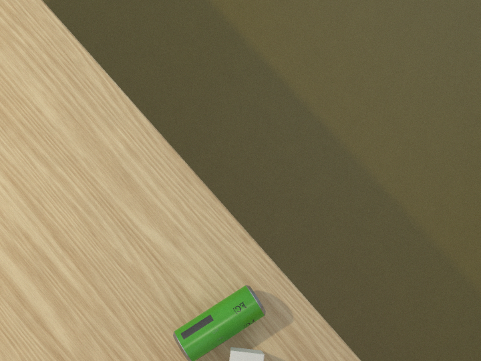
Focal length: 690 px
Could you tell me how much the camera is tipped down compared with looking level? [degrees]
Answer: 79 degrees
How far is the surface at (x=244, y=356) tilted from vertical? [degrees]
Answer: 90 degrees
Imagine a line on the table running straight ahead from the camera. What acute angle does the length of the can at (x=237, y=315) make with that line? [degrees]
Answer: 54 degrees
